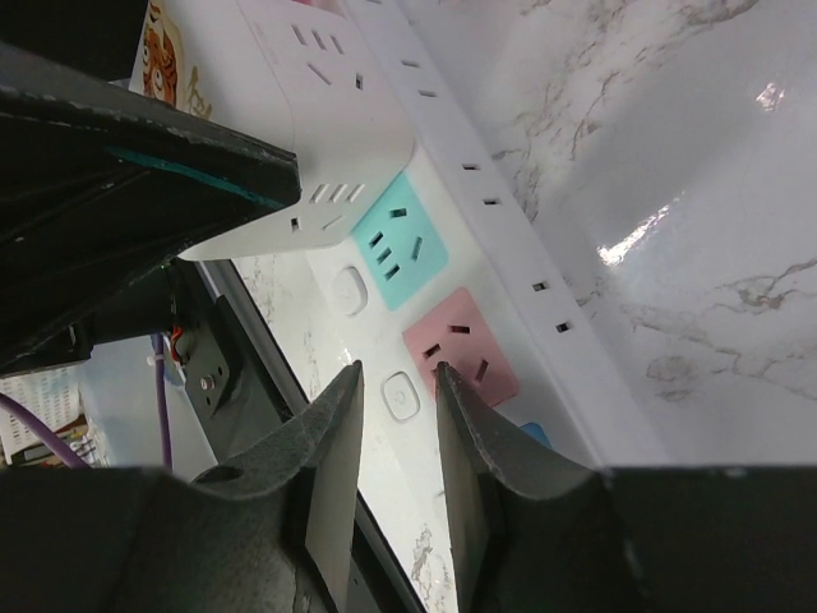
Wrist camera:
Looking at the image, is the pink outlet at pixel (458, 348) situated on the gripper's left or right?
right
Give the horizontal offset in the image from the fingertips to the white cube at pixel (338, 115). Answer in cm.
left by 1.5cm
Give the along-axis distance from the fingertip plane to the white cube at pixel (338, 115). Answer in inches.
1.5in
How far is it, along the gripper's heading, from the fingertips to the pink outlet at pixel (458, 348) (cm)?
0.5cm
